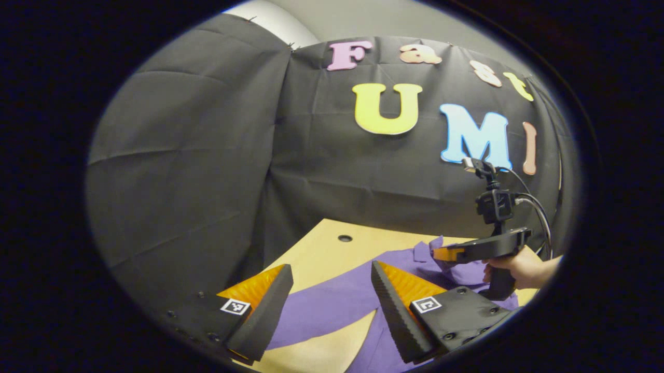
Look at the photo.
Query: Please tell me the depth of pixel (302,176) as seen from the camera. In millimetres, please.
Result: It's roughly 903 millimetres from the lens.
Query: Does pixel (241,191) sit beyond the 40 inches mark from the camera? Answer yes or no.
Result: no
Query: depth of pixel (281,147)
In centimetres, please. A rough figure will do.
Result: Somewhere near 95 centimetres.
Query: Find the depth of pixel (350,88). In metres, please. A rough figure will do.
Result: Somewhere near 0.76 metres.
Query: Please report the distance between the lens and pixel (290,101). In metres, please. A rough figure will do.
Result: I'd estimate 0.91 metres.
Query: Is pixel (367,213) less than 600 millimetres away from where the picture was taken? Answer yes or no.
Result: no
